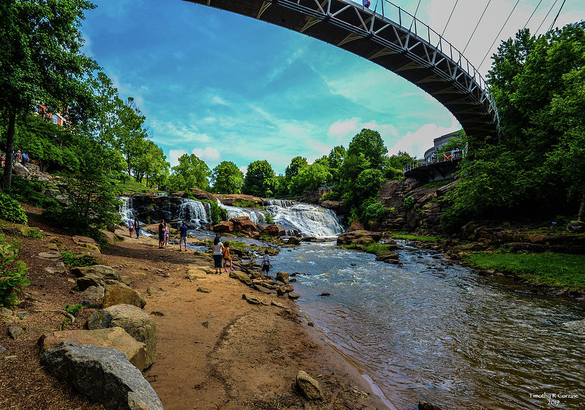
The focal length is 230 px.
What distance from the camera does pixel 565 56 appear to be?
18781 millimetres

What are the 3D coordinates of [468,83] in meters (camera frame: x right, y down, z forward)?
(22.18, -15.29, 29.52)

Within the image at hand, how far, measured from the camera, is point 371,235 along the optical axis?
2972 cm

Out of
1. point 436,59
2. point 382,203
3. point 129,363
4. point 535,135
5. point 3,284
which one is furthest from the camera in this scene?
point 382,203

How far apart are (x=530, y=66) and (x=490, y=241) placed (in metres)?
16.7

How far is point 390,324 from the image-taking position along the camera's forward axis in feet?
26.7

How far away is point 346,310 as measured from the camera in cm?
933

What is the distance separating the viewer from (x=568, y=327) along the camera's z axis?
7.67 meters

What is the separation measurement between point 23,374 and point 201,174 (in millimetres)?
65235

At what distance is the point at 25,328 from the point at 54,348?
1.42 meters

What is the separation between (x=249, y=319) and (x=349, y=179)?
50.9m

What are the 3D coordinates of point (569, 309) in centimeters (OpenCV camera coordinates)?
(1075, 406, 909)

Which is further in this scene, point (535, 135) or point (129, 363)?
point (535, 135)

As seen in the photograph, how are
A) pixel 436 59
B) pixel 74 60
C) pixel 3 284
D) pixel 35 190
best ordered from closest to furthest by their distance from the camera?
pixel 3 284 → pixel 74 60 → pixel 35 190 → pixel 436 59

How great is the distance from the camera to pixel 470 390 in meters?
4.96

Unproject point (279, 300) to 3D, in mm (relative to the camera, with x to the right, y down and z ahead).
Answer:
(-546, 3898, 9578)

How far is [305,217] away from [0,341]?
132ft

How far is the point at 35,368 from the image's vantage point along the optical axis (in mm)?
2828

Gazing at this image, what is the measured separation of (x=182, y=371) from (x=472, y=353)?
23.8ft

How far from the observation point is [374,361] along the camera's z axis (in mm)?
5984

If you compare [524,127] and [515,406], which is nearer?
[515,406]

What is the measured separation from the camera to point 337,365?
550cm

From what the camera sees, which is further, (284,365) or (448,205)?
(448,205)
